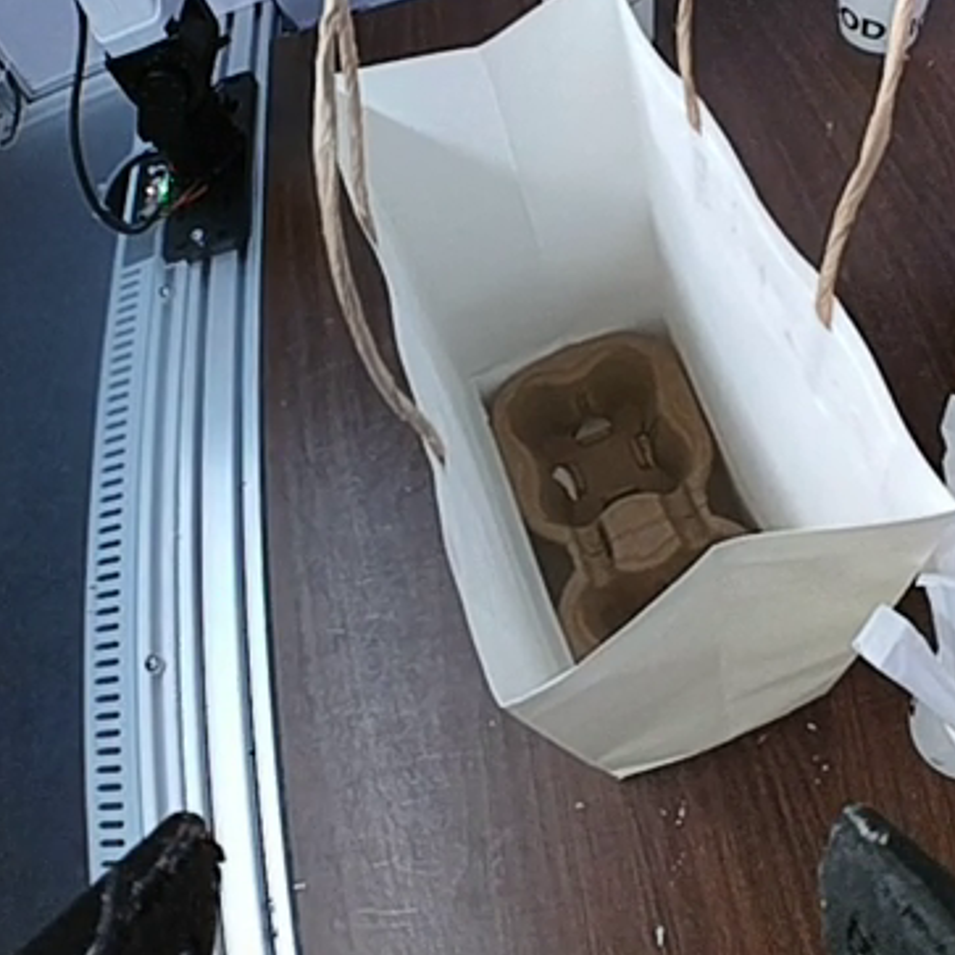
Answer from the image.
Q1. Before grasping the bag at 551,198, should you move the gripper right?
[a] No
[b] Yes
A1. [b]

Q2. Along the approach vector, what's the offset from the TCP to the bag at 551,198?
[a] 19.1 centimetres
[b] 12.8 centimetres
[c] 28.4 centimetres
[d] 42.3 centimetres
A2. [c]

